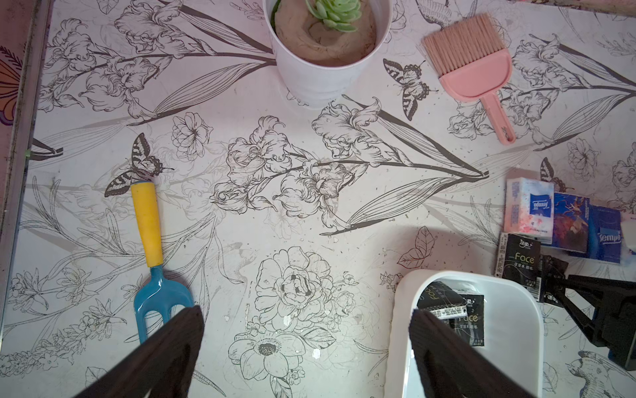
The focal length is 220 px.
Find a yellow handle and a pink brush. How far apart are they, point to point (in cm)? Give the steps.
Yellow handle: pixel (144, 195), depth ~ 28.3 cm
Pink brush: pixel (469, 54), depth ~ 35.1 cm
Difference in the image plane ~ 50.6 cm
Depth difference = 35.1 - 28.3 = 6.8 cm
Straight-line distance = sqrt(difference in the image plane**2 + depth difference**2) = sqrt(50.6**2 + 6.8**2) = 51.1 cm
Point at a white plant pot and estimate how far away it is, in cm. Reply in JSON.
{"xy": [316, 83], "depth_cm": 24.3}
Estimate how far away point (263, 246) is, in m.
0.309
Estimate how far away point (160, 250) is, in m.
0.289
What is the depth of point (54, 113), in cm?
30.4
